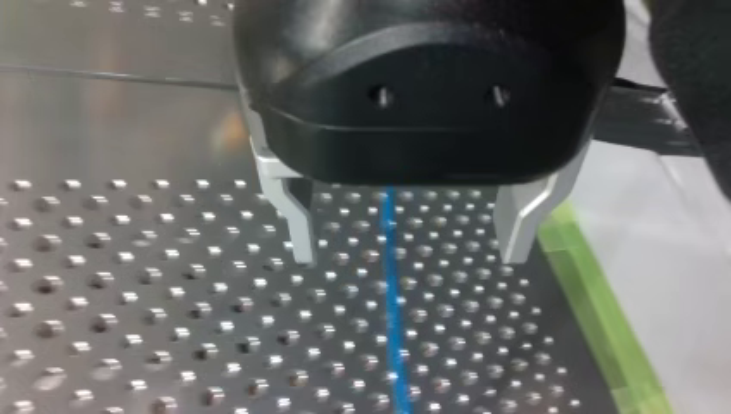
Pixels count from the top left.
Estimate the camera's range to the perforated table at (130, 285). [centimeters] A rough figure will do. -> 24cm.
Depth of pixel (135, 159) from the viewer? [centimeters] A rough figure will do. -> 27cm.
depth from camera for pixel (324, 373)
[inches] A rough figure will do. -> 10in.
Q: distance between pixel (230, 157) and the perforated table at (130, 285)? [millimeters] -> 92mm.
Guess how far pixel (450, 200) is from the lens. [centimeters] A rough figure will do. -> 36cm.
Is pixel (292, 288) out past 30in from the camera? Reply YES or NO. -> NO.
